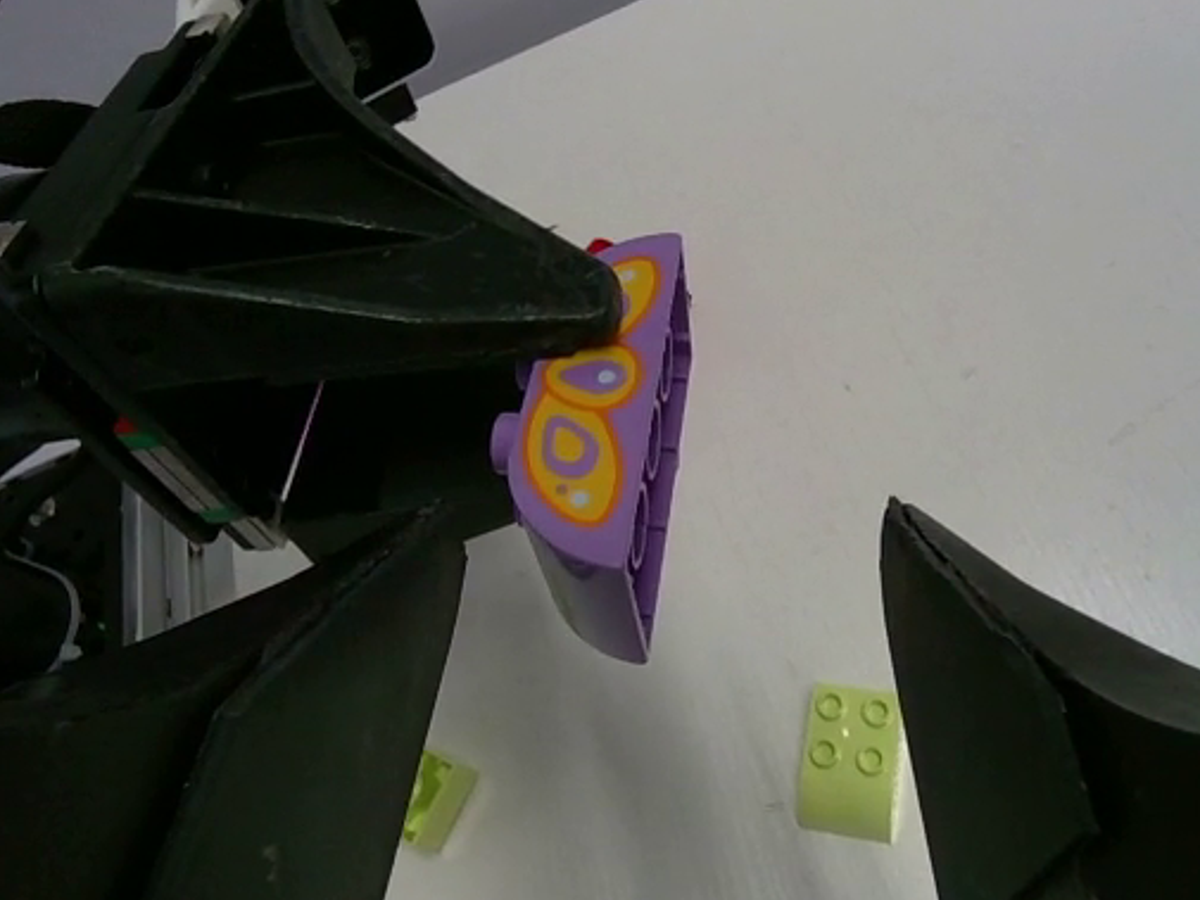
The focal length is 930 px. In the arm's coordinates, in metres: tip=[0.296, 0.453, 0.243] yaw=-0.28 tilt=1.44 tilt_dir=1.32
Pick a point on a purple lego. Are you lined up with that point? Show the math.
Purple lego: pixel (590, 457)
Going straight down, the gripper lands at: (669, 525)
Gap right in the picture ≈ -0.006 m
Gap up in the picture ≈ 0.000 m
Picture right, in the arm's axes = (cos(yaw), sin(yaw)) = (cos(-0.28), sin(-0.28)) = (0.961, -0.276)
Picture up, in the arm's axes = (-sin(yaw), cos(yaw)) = (0.276, 0.961)
Move = gap right × picture right + gap up × picture up = -0.006 × (0.961, -0.276) + 0.000 × (0.276, 0.961) = (-0.006, 0.002) m
New position = tip + move = (0.296, 0.453) + (-0.006, 0.002) = (0.290, 0.455) m
Length of the move = √((-0.006)² + 0.002²) = 0.006 m
Lined up (within 0.02 m)? 0.006 < 0.02, so yes
